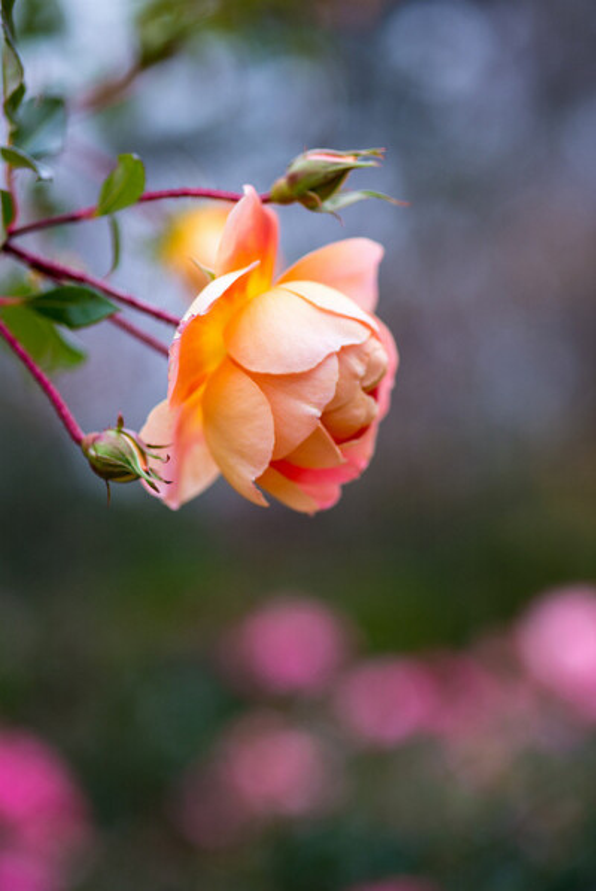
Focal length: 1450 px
- Range to the reddish stem at x=142, y=198?
- Roughly 392 millimetres from the viewpoint.
- How much distance lies between the small green leaflet at x=72, y=306 and the outer rose petal at x=239, y=428, point to point?
- Approximately 61 millimetres.
